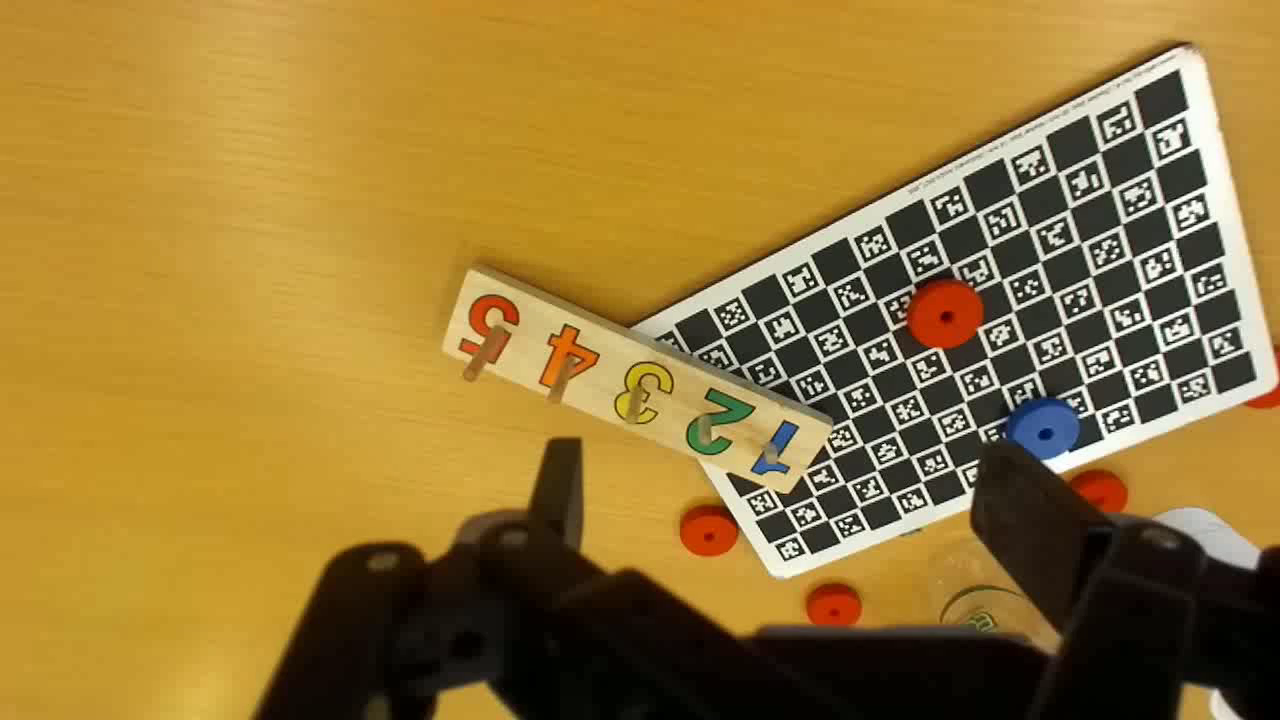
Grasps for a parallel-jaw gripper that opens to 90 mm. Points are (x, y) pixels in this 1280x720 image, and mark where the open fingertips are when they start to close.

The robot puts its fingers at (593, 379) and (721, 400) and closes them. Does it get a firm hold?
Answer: No

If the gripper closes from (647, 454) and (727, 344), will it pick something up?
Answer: Yes

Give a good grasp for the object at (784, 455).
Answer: [[612, 434], [668, 326]]

